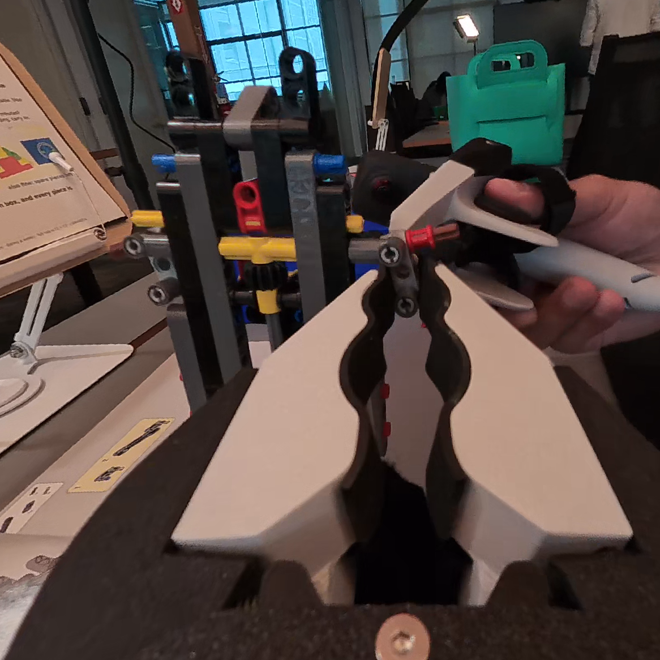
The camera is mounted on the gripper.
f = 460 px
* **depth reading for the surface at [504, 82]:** 115.4 centimeters
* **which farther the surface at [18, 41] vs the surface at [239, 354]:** The surface at [18, 41]
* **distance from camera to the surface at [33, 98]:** 51.0 centimeters
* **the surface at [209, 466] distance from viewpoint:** 7.9 centimeters
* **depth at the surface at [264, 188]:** 13.6 centimeters
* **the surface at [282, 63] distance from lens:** 12.5 centimeters
